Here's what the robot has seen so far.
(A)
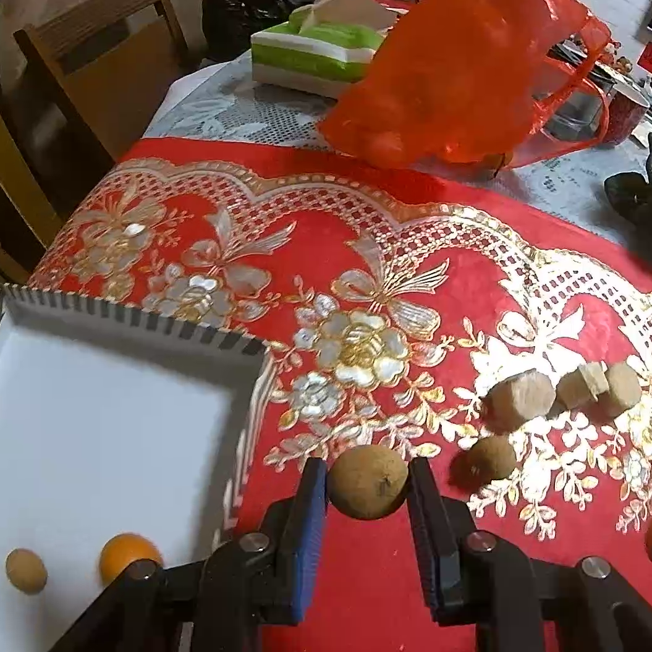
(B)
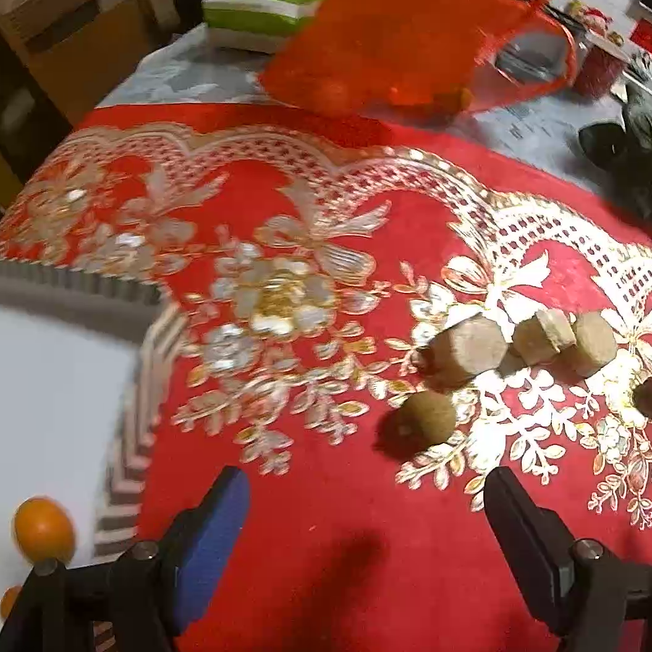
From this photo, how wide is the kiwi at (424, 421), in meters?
0.026 metres
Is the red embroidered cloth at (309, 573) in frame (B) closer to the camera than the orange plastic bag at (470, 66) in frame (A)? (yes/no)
yes
